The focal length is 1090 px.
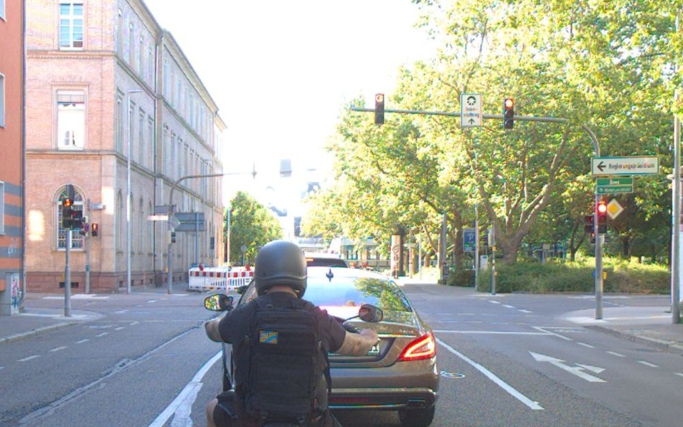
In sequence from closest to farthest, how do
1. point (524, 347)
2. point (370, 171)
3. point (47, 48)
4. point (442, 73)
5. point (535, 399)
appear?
point (535, 399), point (524, 347), point (47, 48), point (442, 73), point (370, 171)

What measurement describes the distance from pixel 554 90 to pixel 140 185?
21005 millimetres

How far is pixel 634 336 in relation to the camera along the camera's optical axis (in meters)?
23.8

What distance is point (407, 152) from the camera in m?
69.3

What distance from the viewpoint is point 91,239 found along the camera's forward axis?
157 feet

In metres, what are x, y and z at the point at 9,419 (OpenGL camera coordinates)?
(-3.30, -1.96, -10.76)

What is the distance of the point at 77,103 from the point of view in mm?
48509

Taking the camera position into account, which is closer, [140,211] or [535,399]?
[535,399]

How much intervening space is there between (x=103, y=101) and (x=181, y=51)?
17979 millimetres

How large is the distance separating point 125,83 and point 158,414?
42.1 m

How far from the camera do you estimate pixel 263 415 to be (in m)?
4.83

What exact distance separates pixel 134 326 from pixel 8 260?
5.80 meters

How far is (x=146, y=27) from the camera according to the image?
188 ft

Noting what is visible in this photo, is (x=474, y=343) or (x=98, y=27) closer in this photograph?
(x=474, y=343)

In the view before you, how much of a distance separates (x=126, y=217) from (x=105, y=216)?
10.3ft

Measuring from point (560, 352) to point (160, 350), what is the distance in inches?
278

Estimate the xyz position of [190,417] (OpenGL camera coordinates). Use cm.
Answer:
(-150, -192, -1073)

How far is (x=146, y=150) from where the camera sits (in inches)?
2257

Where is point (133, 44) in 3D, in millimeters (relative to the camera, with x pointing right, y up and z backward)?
(-10244, 7897, -53923)

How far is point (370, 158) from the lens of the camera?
3147 inches

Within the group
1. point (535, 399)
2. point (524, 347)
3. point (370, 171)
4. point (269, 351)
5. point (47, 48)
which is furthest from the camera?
point (370, 171)

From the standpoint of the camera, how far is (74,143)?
159 ft

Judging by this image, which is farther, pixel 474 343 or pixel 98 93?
pixel 98 93
